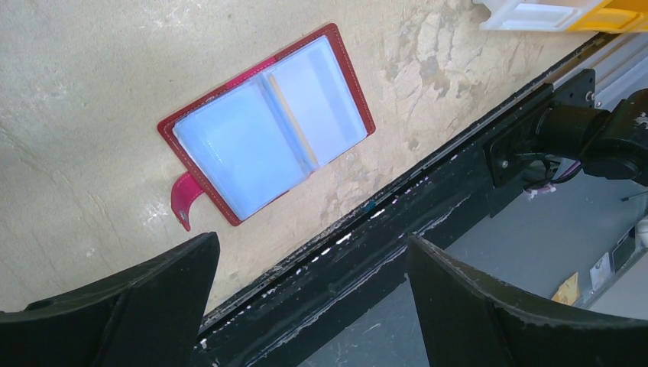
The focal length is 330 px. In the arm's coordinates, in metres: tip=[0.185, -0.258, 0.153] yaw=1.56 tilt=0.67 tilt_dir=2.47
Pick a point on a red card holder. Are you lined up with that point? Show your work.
Red card holder: pixel (192, 183)
Going straight down, the gripper lands at: (243, 167)
Offset right in the image: about -0.040 m
Offset up in the image: about -0.010 m
Image right, in the arm's axes = (cos(yaw), sin(yaw)) = (cos(1.56), sin(1.56)) = (0.011, 1.000)
Image up, in the arm's axes = (-sin(yaw), cos(yaw)) = (-1.000, 0.011)
Move = offset right * image right + offset up * image up = -0.040 * (0.011, 1.000) + (-0.010) * (-1.000, 0.011) = (0.010, -0.040) m
New position = tip + move = (0.185, -0.258) + (0.010, -0.040) = (0.195, -0.298) m
Length of the move = sqrt(0.010^2 + (-0.040)^2) = 0.041 m
Lined up (within 0.02 m)? 0.041 >= 0.02, so no
